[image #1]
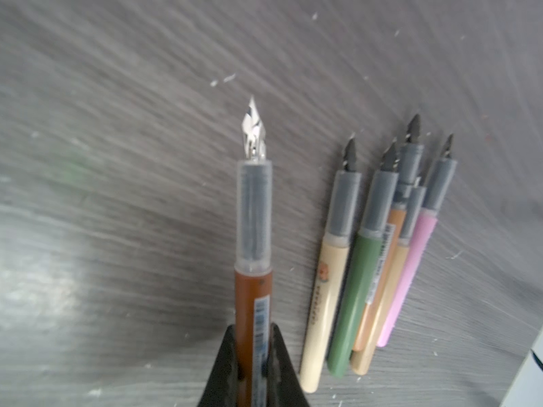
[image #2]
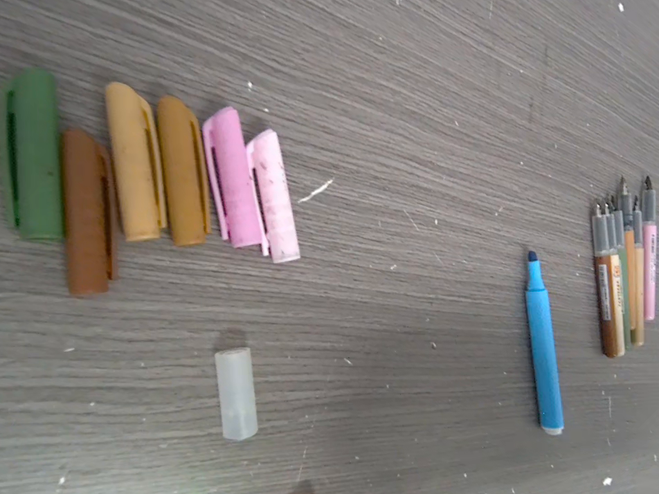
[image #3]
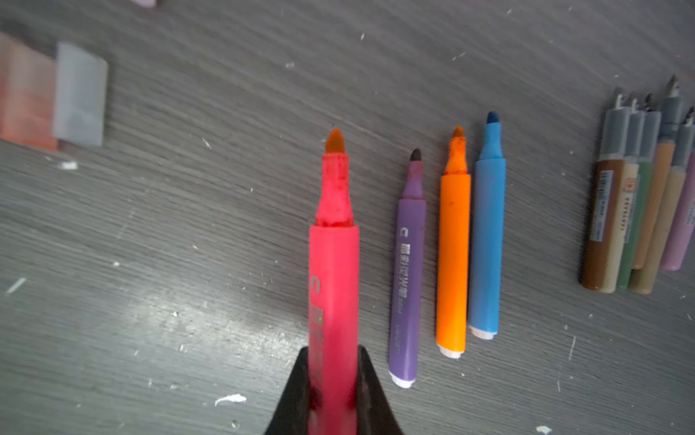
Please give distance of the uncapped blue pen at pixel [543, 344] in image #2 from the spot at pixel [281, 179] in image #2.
Around 21.7 centimeters, point to point.
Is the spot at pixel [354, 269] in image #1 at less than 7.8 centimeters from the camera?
No
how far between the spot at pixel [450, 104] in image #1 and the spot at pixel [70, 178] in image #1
approx 17.9 centimeters
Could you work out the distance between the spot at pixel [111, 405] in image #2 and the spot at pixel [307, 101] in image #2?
The distance is about 16.2 centimeters.
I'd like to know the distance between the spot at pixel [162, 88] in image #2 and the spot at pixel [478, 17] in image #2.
Approximately 21.9 centimeters.
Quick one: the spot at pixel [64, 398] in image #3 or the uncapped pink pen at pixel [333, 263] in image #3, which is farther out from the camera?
The spot at pixel [64, 398] in image #3.
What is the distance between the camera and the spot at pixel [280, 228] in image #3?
The camera is 13.1 centimeters from the spot at pixel [280, 228] in image #3.
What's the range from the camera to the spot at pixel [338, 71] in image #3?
About 13.1 centimeters.
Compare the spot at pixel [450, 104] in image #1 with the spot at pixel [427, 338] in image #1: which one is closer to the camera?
The spot at pixel [450, 104] in image #1 is closest.
